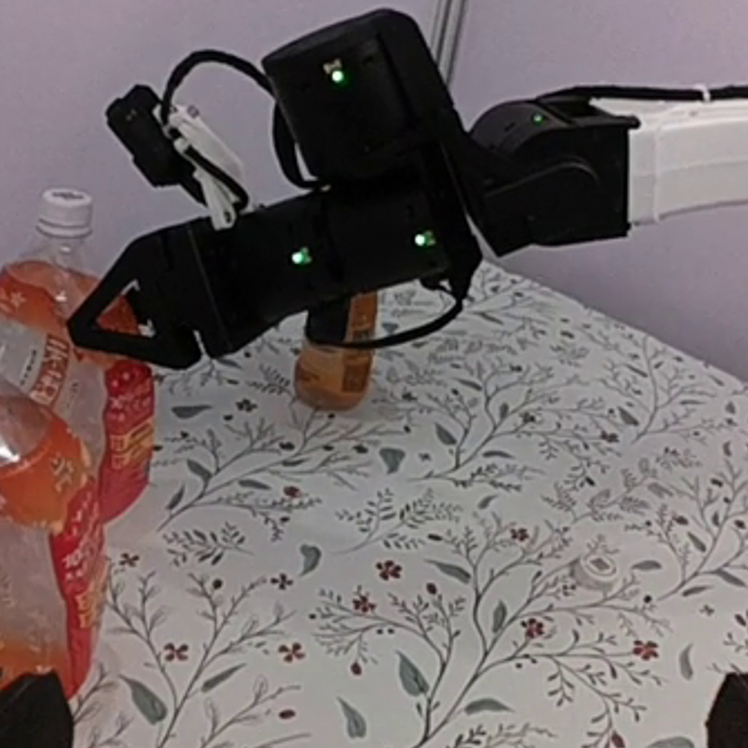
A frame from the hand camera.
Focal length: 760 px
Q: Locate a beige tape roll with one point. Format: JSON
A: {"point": null}
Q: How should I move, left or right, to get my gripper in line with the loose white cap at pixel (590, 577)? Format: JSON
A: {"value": "right"}
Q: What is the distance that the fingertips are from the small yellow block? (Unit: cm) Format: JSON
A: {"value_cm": null}
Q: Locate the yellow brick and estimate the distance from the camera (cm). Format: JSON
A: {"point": null, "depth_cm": null}
